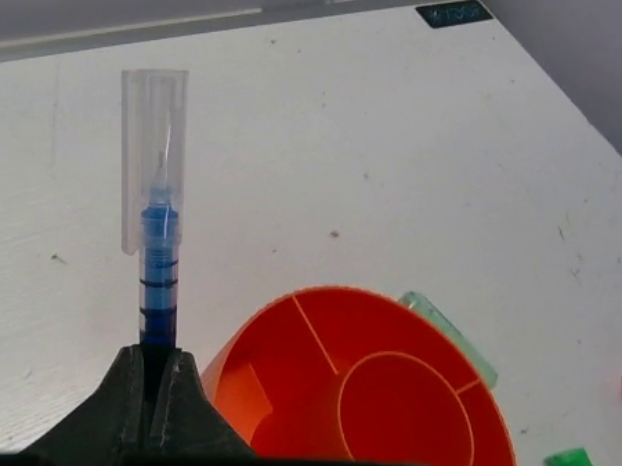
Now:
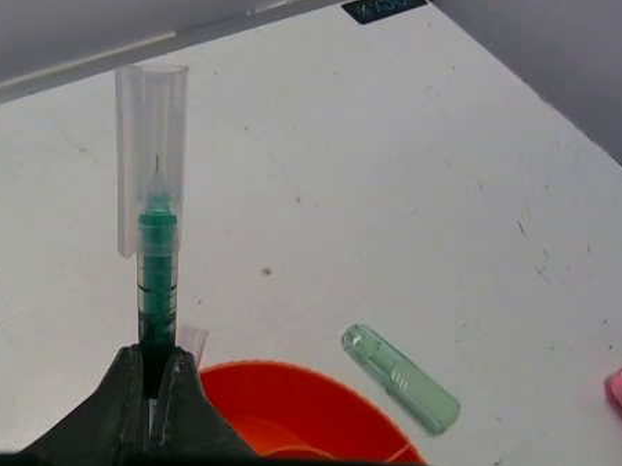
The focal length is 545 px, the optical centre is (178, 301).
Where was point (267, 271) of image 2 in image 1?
[335, 234]
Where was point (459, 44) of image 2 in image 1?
[518, 61]
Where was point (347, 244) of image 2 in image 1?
[406, 221]
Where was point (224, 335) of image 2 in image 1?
[294, 283]
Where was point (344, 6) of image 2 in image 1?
[418, 9]
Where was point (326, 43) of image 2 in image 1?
[399, 40]
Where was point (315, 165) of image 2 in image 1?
[383, 148]
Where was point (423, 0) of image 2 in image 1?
[489, 15]
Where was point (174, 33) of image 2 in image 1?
[260, 10]
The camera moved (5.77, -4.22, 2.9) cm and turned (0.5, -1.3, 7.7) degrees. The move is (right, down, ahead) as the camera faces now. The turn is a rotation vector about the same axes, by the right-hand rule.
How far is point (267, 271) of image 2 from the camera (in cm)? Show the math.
Same point in image 1: (335, 234)
Lens distortion: small
Corrected for the turn = (335, 234) rotated by (-0.5, 1.3, -7.7) degrees = (338, 217)
Shift in x = 338 − 267 = 71 px
Pixels from centre = 338 − 178 = 160 px
Depth = (focal length × move right − pixels from centre × move ahead) / shift = (545 × 5.77 − 160 × 2.9) / 71 = (3144.65 − 464) / 71 = 2680.65 / 71 = 37.8 cm
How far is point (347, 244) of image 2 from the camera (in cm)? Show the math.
Same point in image 1: (406, 221)
Lens distortion: small
Corrected for the turn = (406, 221) rotated by (-0.5, 1.3, -7.7) degrees = (408, 194)
Shift in x = 408 − 347 = 61 px
Pixels from centre = 408 − 178 = 230 px
Depth = (focal length × move right − pixels from centre × move ahead) / shift = (545 × 5.77 − 230 × 2.9) / 61 = (3144.65 − 667) / 61 = 2477.65 / 61 = 40.6 cm
